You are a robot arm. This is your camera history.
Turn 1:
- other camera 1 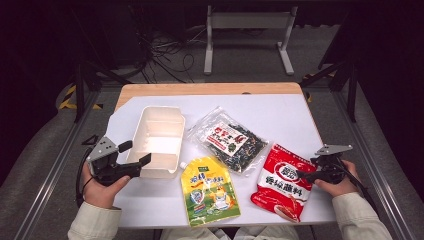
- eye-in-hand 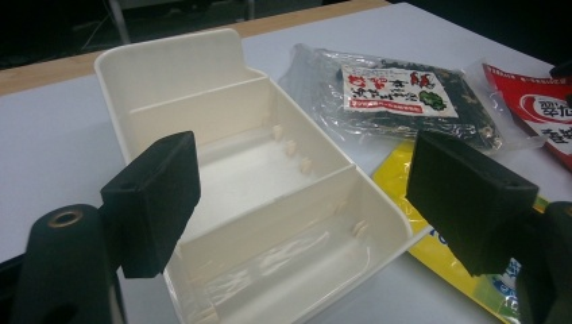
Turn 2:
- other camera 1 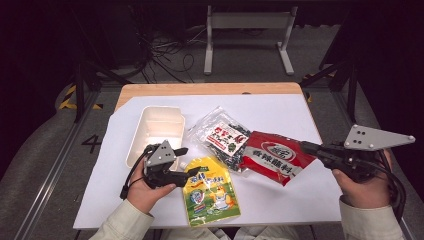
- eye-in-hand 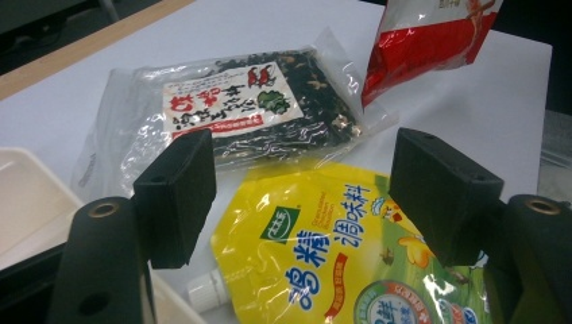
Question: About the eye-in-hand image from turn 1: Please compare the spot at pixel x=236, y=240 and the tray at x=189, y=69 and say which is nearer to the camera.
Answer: spot at pixel x=236, y=240

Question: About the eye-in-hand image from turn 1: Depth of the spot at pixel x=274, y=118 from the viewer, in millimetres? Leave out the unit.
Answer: 298

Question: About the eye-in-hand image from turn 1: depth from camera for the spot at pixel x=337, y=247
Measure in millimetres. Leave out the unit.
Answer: 224

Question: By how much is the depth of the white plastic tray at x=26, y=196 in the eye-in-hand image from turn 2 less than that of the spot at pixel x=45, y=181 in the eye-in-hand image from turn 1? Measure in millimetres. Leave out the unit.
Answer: 50

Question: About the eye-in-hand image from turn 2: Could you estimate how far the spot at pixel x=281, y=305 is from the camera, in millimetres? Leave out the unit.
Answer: 174

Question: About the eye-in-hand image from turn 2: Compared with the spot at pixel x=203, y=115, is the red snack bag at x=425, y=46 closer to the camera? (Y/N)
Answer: Y

